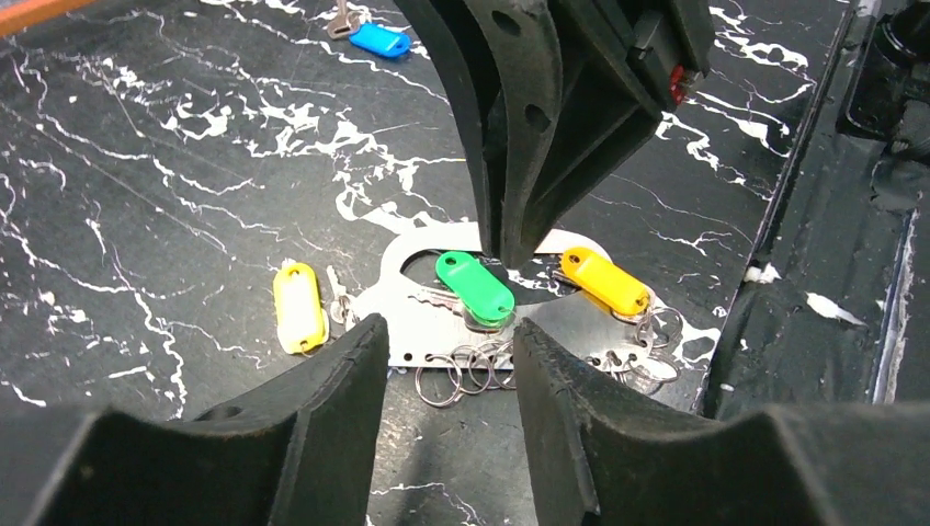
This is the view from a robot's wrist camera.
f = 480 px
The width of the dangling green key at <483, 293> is 0.020 metres.
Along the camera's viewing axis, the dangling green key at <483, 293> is 0.238 metres out.
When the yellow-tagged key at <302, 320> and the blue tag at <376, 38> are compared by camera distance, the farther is the blue tag.
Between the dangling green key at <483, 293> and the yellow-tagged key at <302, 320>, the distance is 0.091 metres.
